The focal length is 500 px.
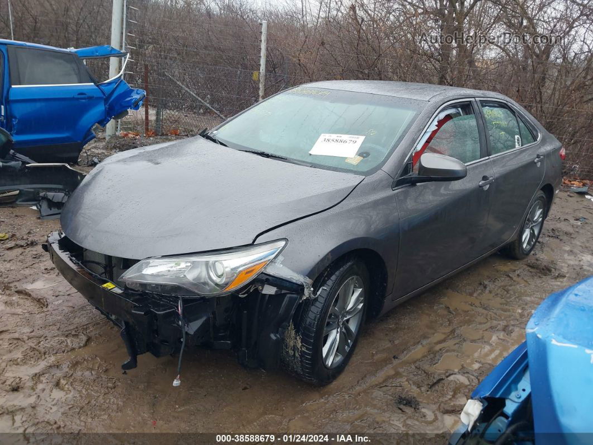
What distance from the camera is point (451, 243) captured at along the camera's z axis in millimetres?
3568

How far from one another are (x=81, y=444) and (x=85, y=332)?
99 cm

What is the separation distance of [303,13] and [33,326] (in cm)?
964

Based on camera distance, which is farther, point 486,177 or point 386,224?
point 486,177

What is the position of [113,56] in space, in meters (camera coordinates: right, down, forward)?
(-2.62, -2.38, 7.20)

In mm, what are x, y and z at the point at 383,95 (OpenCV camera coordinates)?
(633, -924, 3656)

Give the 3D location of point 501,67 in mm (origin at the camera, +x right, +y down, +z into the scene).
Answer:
(3745, -2829, 9172)

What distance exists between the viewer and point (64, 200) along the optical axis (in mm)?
4344

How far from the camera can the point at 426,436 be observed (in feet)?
8.46

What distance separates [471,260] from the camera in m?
3.99

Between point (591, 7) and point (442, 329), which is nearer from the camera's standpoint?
point (442, 329)

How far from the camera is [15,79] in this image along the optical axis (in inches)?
233

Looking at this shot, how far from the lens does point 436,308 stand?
3.97 m

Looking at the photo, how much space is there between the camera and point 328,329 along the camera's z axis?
277 centimetres

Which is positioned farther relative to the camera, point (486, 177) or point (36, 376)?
point (486, 177)

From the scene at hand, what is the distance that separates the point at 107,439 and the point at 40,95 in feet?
16.6

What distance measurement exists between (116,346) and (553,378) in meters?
2.41

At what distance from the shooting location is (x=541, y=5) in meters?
9.46

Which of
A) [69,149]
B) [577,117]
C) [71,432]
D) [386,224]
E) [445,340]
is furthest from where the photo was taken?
[577,117]

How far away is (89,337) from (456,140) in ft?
9.23

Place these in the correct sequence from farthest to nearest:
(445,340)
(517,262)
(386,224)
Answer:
(517,262), (445,340), (386,224)

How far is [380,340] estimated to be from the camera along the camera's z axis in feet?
11.2

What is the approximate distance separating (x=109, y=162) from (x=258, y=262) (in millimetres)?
1561
